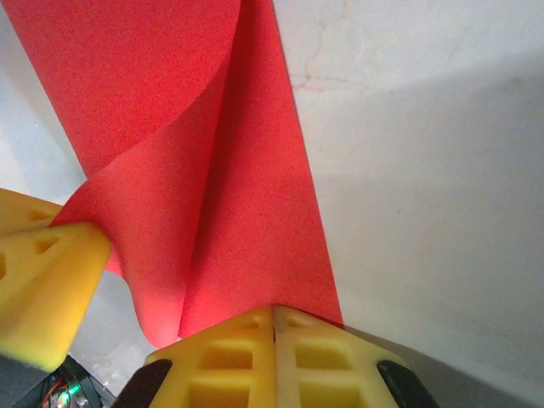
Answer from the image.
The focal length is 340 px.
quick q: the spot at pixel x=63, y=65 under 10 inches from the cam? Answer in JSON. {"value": true}
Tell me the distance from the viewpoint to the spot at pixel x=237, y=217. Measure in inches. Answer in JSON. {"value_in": 3.3}
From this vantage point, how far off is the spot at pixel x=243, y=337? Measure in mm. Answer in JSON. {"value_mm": 72}
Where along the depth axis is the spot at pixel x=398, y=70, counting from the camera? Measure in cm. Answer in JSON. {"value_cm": 4.9}
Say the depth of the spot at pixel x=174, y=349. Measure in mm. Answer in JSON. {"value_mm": 68}
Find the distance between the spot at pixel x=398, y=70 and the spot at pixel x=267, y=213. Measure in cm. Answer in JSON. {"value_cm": 4.1}
